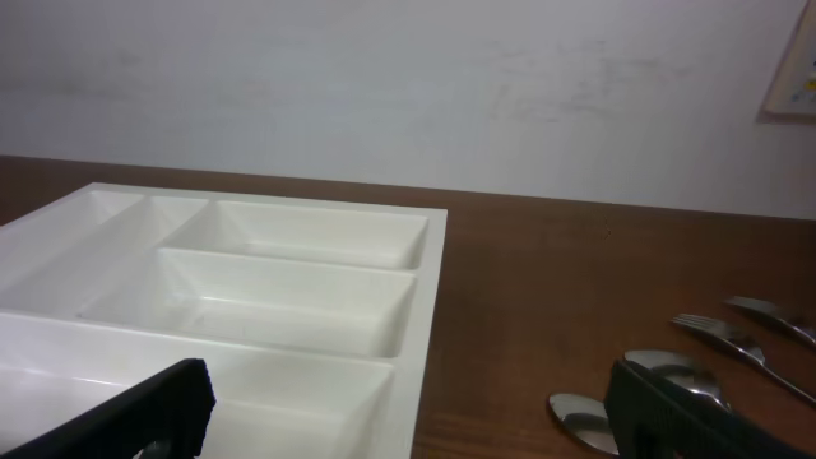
Operator: Give the depth of the thin metal utensil at column 763, row 311 relative to the camera. In millimetres, please. No need to be exact. Number only.
Robot: 375
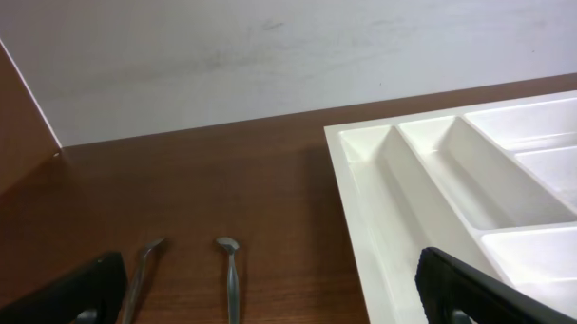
Operator: Give the depth of the shiny metal spoon at column 227, row 242 relative to the camera. In millimetres, please. No need to be exact. Number only.
Robot: 334
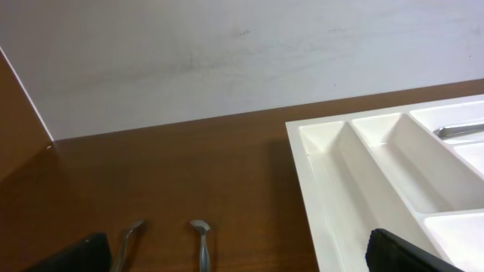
Operator: Give the depth of the thin metal utensil at column 201, row 226 relative to the camera. In millimetres, please. No need to be exact. Number only.
Robot: 332
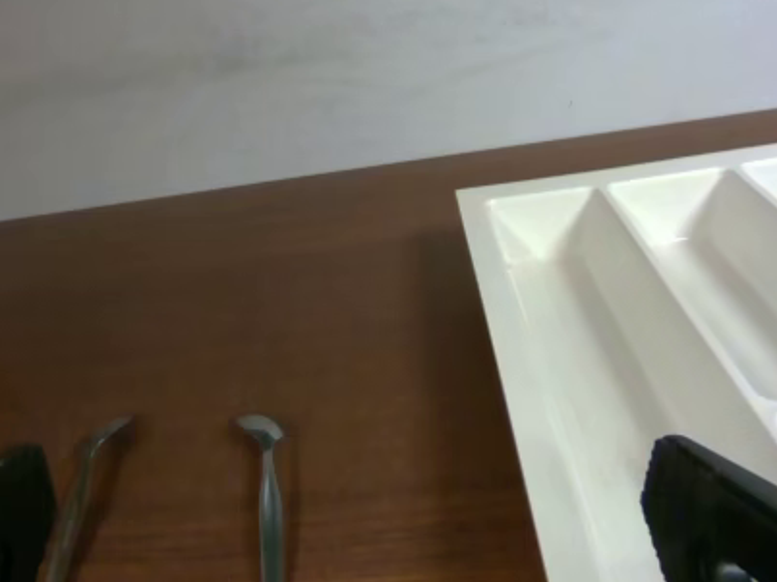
Operator: Give the depth of the thin metal utensil at column 259, row 426 relative to the camera. In millimetres, please. No need to be exact. Number only.
Robot: 334
